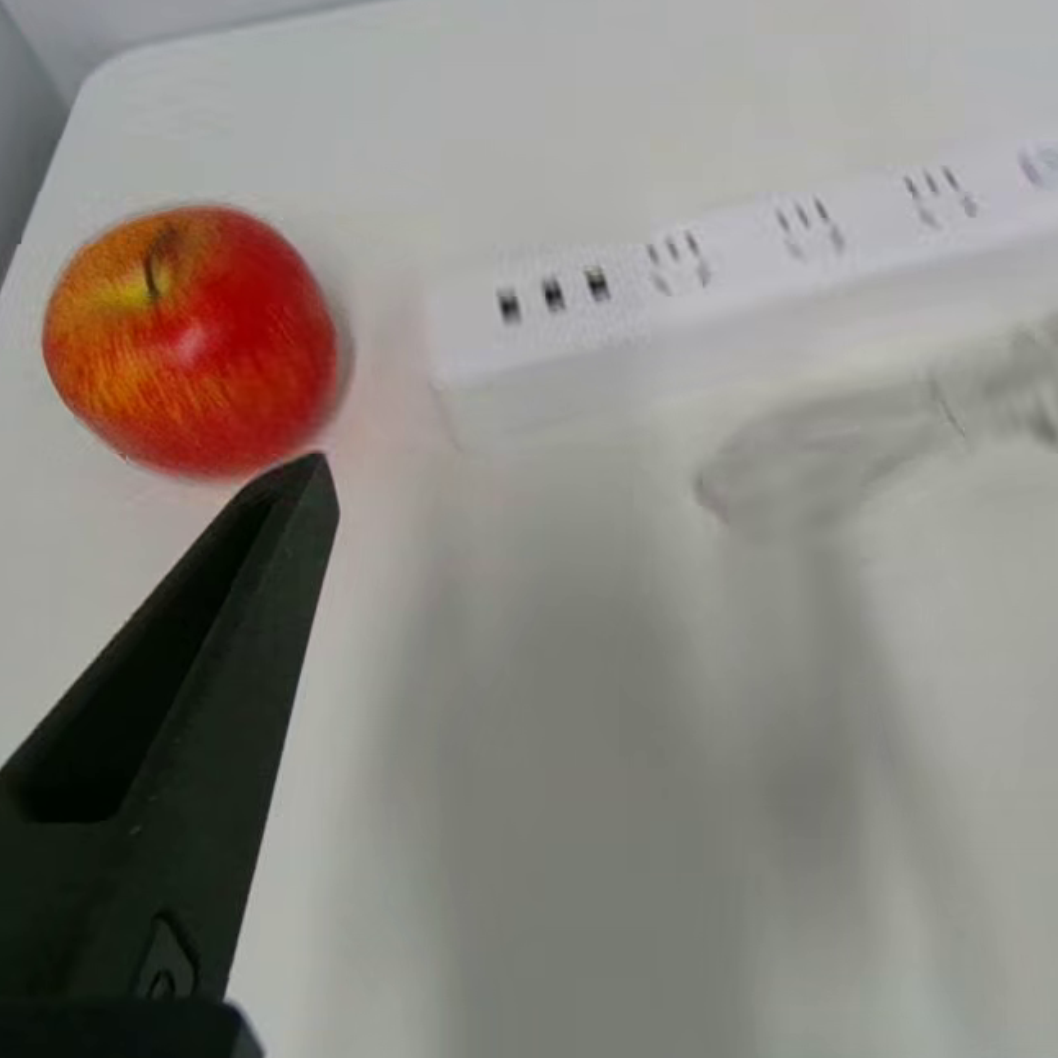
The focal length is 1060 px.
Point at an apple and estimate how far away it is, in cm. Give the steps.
Position in the image: (187, 344)
Endpoints: (62, 401), (318, 291)
Size in the image = √((318 - 62)² + (401 - 291)²) = 279 px
Actual size ≈ 7.7 cm
Depth = focal length × actual size / size in the image = 1060 × 7.7 / 279 = 29.3 cm
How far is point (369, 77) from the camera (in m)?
0.463
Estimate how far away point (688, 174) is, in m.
0.399
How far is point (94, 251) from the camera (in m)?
0.307
